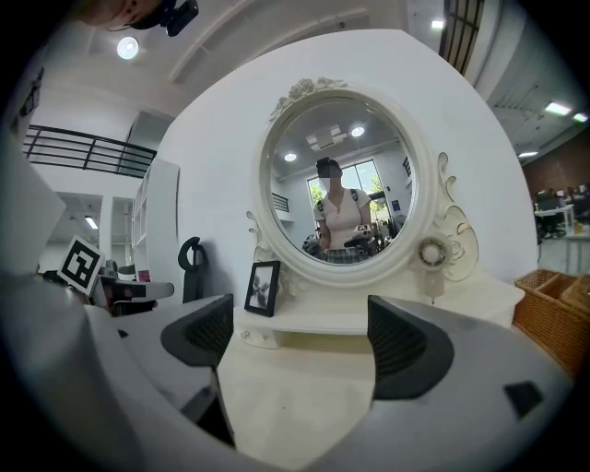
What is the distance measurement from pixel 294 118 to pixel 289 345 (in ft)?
2.456

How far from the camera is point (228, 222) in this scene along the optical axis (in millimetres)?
603

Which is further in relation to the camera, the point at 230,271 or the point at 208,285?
the point at 208,285

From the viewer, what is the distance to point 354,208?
0.375 m

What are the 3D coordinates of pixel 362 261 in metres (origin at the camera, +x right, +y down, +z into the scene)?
(0.171, 0.075, 0.339)

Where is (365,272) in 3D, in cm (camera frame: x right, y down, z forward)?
(16.1, 9.4, 30.2)

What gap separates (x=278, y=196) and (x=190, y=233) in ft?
2.410

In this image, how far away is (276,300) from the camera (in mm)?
365

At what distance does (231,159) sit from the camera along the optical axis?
60.6cm

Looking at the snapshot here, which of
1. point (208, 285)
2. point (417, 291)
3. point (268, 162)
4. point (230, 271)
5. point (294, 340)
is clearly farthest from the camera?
point (208, 285)

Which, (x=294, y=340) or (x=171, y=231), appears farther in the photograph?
(x=171, y=231)

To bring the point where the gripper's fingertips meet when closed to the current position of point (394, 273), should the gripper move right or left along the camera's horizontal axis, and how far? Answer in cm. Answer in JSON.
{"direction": "right", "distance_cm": 23.0}

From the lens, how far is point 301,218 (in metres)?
0.441

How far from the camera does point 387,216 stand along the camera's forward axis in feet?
1.079

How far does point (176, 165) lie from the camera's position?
961mm

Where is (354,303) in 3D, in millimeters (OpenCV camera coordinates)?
(147, 183, 320)

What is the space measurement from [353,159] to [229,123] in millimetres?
759

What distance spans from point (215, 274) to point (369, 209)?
746mm

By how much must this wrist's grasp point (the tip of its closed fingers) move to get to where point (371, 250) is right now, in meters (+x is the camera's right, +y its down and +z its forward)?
(0.203, -0.006, 0.232)

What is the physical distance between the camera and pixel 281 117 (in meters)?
0.428

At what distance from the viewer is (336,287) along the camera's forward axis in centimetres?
33.7

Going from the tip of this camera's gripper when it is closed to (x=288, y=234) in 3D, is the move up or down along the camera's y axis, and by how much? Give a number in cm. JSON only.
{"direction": "up", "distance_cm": 4.6}

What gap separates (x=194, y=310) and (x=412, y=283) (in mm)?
392

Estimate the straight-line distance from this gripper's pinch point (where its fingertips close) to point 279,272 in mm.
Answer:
291

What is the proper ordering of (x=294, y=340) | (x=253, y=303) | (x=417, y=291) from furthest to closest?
(x=253, y=303)
(x=294, y=340)
(x=417, y=291)

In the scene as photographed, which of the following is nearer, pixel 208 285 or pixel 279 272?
pixel 279 272

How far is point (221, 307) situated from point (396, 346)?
9.4cm
